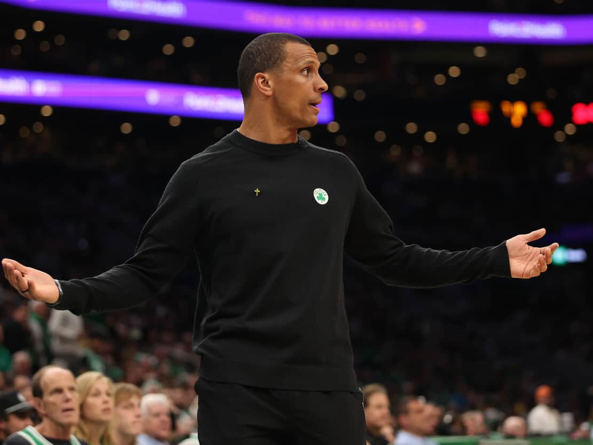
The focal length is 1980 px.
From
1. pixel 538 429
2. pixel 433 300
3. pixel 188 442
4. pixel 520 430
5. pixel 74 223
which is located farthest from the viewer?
pixel 433 300

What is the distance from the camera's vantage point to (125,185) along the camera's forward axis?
47.7 m

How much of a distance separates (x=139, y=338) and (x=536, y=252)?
2697 centimetres

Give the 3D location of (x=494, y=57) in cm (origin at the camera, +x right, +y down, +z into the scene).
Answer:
(636, -528, 6356)

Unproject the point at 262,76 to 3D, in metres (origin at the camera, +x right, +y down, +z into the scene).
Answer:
(-0.09, -0.41, 5.52)

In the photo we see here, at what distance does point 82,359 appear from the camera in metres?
21.8

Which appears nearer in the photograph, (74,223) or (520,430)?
(520,430)

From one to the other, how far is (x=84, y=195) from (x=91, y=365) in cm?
2406

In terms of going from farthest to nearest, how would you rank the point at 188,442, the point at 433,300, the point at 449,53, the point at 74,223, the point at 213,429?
the point at 449,53, the point at 433,300, the point at 74,223, the point at 188,442, the point at 213,429

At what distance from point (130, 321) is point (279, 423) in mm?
29158

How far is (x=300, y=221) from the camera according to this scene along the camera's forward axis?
5.20 metres

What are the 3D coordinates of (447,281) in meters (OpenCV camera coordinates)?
(0.43, 0.17, 5.65)

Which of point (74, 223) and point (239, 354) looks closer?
point (239, 354)

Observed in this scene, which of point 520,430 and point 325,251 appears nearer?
point 325,251

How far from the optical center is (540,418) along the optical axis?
24.0 metres

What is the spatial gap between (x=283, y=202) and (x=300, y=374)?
510 mm

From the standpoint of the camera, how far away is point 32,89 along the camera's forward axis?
152 feet

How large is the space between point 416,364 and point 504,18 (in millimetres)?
20044

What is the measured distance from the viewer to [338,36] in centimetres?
5582

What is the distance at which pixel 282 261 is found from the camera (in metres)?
5.11

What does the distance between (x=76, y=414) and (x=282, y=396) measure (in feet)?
17.2

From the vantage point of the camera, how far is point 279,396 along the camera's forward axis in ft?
16.1

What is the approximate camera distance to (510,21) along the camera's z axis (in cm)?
5766
